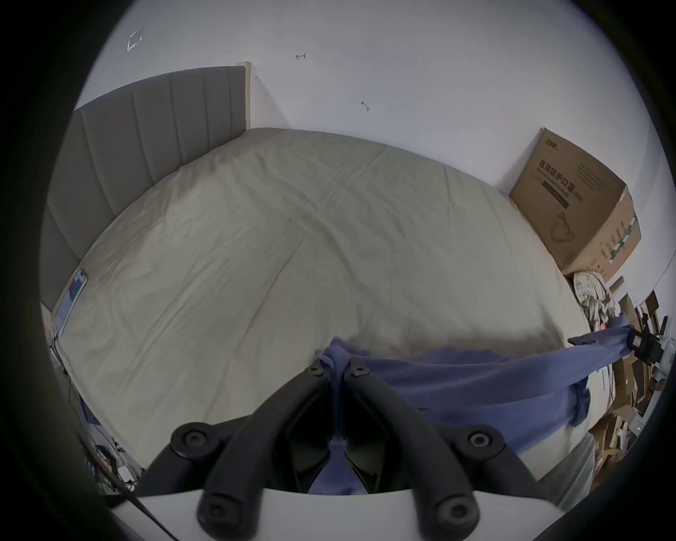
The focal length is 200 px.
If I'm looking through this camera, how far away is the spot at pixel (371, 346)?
22.5cm from the camera.
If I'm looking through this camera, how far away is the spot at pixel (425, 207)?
45.5cm from the camera.
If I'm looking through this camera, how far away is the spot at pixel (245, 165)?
48.4cm from the camera.
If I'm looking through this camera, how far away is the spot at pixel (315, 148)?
62.3cm from the camera.
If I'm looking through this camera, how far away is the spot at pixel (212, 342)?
19.5cm from the camera.
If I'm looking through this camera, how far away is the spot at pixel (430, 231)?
39.3cm from the camera.
